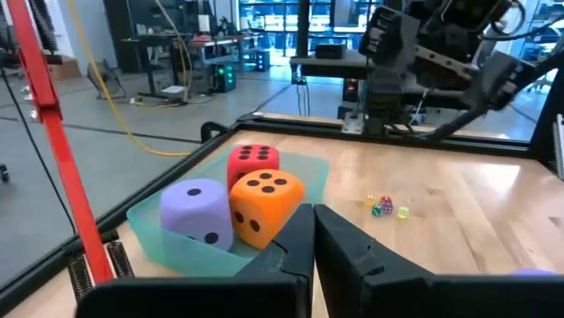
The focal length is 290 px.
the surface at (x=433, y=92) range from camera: 1.0 meters
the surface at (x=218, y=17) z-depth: 5.0 meters
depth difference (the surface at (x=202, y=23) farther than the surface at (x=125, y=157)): 2.2 meters
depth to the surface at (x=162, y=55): 4.3 meters
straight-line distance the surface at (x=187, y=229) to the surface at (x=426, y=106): 1.0 meters
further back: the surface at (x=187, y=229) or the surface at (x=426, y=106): The surface at (x=426, y=106)
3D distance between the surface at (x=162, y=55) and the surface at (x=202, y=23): 0.9 meters
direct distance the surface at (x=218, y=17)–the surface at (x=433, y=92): 4.8 meters
